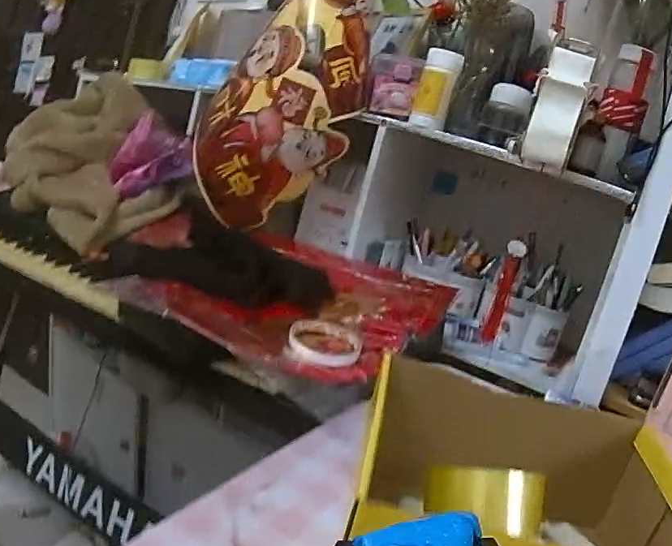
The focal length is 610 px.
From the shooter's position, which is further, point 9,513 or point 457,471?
point 9,513

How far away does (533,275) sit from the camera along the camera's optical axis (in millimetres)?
958

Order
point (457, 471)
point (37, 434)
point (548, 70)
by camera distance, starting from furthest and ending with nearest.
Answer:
point (37, 434) > point (548, 70) > point (457, 471)

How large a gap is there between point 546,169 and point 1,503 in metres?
1.221

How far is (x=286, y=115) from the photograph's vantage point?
867 millimetres

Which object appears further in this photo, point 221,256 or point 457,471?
point 221,256

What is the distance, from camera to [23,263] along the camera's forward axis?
84.8 centimetres

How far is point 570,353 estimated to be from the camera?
0.960 meters

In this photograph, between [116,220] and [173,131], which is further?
[173,131]

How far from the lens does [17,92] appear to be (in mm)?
1815

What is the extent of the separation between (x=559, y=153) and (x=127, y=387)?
0.970 m

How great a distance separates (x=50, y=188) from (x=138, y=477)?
669 mm

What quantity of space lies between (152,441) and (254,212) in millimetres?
605

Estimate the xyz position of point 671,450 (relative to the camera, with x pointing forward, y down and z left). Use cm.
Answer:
(57.5, 18.5, -37.1)

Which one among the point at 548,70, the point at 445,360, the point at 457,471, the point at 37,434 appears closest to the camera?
the point at 457,471

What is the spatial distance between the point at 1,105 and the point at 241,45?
1.170 meters

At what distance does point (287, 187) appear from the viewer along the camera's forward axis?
3.068 ft

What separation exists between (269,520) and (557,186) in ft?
2.656

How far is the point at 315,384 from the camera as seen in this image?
0.602 meters

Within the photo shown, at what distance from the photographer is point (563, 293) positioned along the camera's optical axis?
0.925m

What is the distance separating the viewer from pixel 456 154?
3.611ft

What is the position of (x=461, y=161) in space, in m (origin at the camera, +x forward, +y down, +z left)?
(1.099, -0.213, -0.225)

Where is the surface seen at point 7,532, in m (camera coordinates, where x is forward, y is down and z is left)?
(1.092, 0.509, 0.738)
